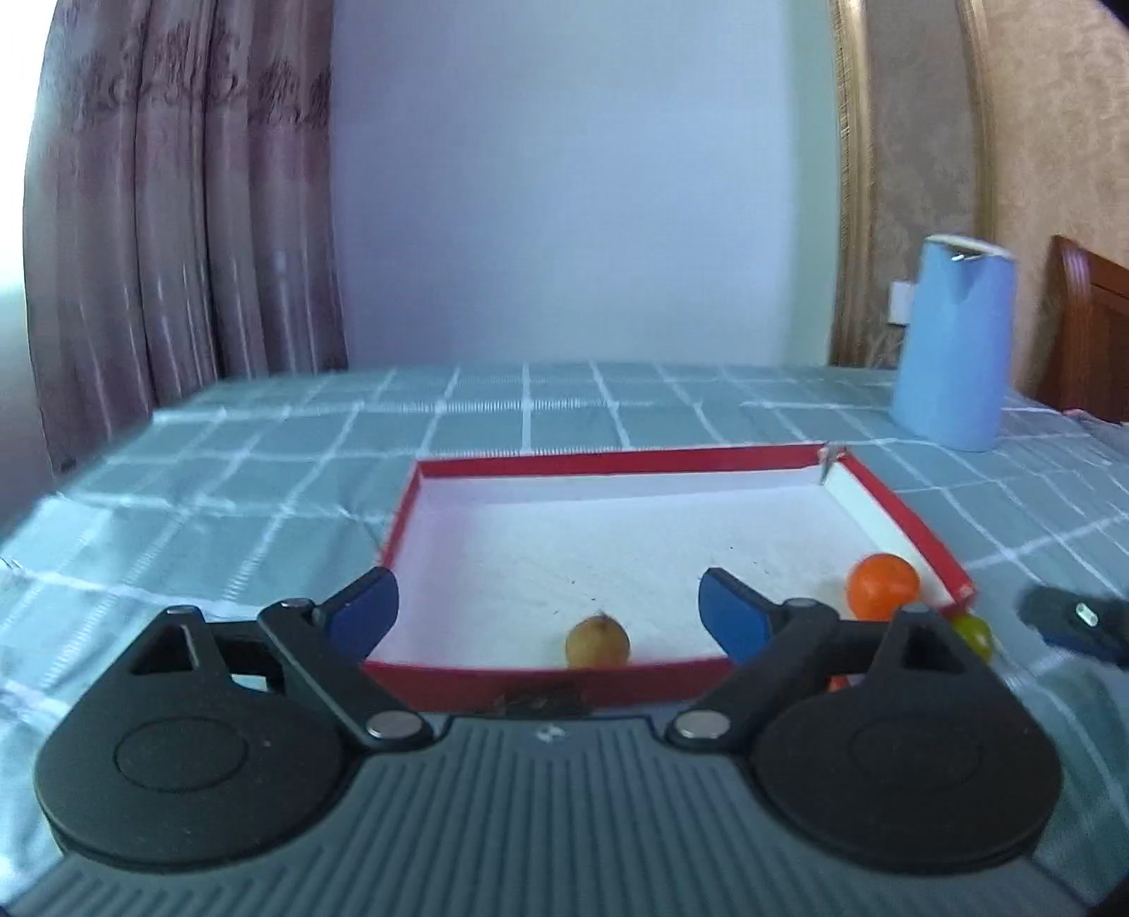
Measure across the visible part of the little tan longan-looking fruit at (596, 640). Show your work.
Real size ≈ 2.8 cm
Edges: (564, 641), (629, 640)
Size in the image = √((629 - 564)² + (641 - 640)²) = 65 px
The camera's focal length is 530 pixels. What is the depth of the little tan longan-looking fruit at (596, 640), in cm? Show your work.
Depth = focal length × real size / size in the image = 530 × 2.8 / 65 = 22.8 cm
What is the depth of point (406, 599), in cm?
26.3
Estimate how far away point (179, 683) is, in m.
0.058
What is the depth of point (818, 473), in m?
0.368
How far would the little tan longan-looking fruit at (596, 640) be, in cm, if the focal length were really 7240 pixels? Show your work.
Depth = focal length × real size / size in the image = 7240 × 2.8 / 65 = 311.9 cm
